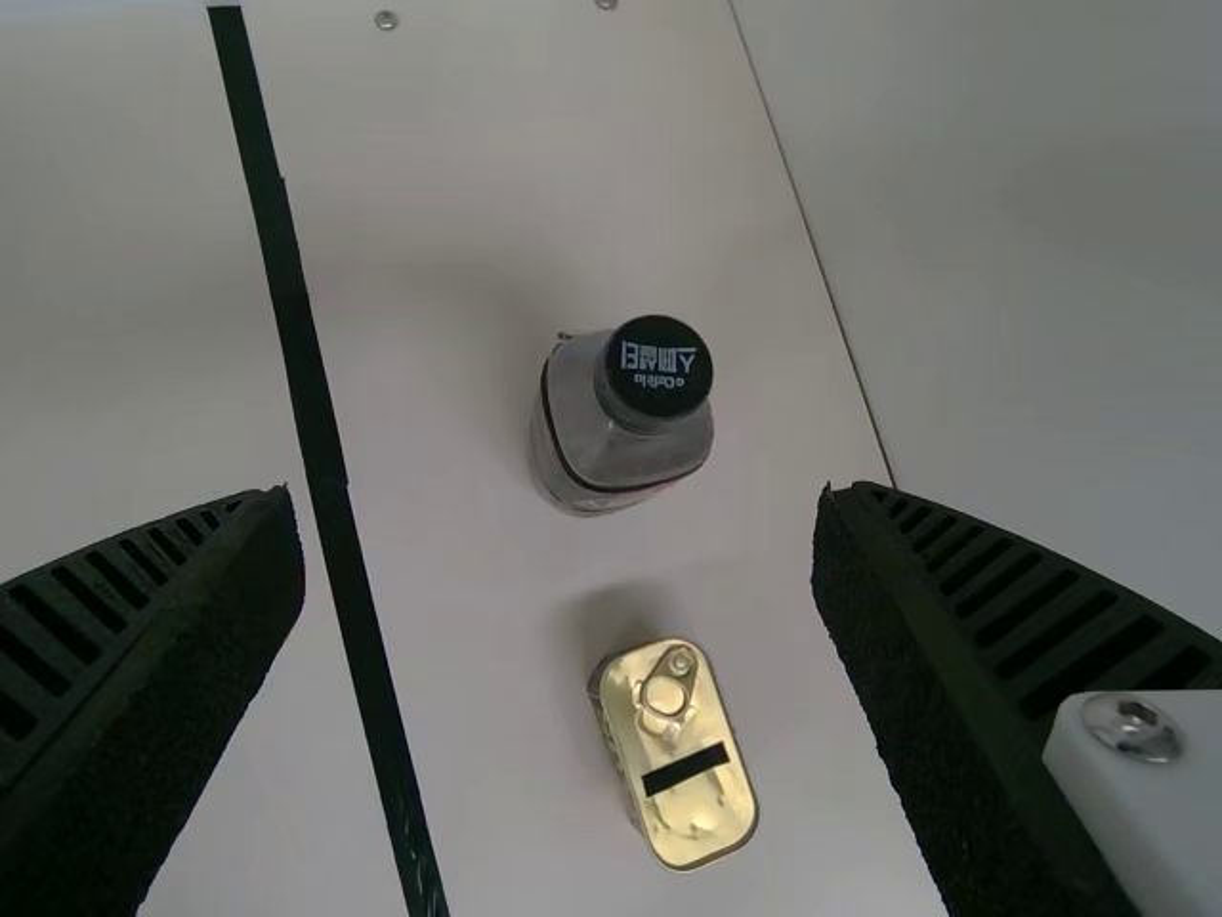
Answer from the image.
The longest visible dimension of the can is 100 mm.
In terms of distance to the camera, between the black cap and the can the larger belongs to the can.
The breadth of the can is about 56 mm.
